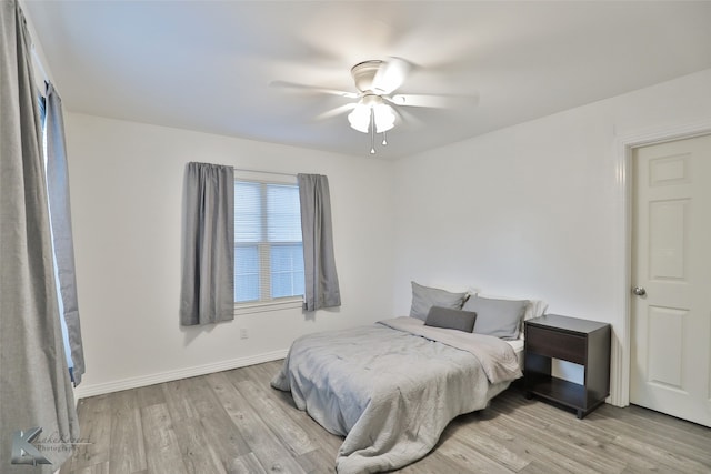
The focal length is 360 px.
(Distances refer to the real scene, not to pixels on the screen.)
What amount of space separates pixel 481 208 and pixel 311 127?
1.98m

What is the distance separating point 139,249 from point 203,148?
3.86ft

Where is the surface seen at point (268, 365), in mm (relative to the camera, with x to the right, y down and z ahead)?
(-945, 1396, 3869)

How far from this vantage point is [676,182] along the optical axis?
2605mm

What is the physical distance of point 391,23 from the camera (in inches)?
71.4

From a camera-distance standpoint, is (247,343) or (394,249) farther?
(394,249)

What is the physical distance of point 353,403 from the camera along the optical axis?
2256 millimetres

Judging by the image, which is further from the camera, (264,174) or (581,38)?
(264,174)

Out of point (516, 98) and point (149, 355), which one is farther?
point (149, 355)

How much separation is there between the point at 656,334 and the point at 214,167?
162 inches

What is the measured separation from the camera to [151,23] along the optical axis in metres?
1.82

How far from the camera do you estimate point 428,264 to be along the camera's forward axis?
14.8 feet

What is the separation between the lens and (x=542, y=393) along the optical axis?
2.87 metres

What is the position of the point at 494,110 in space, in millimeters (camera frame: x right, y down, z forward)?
(1191, -1082, 3051)

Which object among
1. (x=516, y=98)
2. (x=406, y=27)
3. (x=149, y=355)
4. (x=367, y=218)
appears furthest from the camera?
(x=367, y=218)

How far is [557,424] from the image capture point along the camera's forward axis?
257cm

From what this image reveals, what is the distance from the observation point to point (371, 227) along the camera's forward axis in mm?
4879

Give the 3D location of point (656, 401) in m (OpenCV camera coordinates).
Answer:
(2.28, 1.25, 2.71)

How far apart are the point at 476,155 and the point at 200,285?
3180 millimetres

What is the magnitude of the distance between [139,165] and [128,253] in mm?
830

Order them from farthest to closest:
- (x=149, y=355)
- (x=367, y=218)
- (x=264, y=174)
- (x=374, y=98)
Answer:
(x=367, y=218)
(x=264, y=174)
(x=149, y=355)
(x=374, y=98)

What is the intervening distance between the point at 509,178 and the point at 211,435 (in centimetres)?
339

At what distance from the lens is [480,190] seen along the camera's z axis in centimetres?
386
